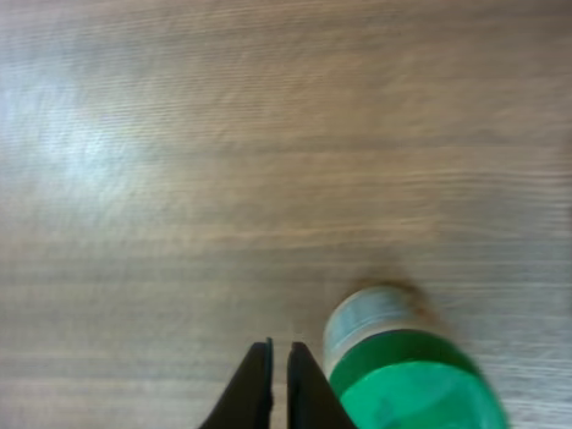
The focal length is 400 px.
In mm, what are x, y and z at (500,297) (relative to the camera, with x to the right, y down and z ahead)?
(116, 45, 214)

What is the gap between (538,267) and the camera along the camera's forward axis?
0.210 m

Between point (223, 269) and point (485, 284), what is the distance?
14.4 centimetres

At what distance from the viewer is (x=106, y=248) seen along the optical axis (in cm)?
23.1

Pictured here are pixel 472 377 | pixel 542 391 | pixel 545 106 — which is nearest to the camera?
pixel 472 377

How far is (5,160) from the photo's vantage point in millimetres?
229

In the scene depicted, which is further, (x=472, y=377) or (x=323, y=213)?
(x=323, y=213)

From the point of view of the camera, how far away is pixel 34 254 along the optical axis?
0.775ft

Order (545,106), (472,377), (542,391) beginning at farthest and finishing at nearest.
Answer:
(542,391)
(545,106)
(472,377)

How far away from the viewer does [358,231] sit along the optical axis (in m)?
0.216

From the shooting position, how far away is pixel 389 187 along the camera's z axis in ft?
0.692

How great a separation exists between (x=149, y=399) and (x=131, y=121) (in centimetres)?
16.8

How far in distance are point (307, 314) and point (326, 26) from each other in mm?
155

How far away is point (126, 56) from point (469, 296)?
0.228 meters

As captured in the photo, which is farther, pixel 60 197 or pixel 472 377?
pixel 60 197

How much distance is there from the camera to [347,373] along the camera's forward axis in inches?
5.29

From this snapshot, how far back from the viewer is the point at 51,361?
246 millimetres

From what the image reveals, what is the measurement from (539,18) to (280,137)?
13.8 centimetres

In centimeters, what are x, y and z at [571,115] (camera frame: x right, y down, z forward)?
(14.2, -4.9, 19.8)

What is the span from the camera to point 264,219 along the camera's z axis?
220 mm

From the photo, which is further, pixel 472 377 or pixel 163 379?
pixel 163 379

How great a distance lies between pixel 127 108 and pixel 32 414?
0.209 metres

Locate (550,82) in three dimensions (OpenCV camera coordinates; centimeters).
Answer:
(13.1, -6.5, 19.6)
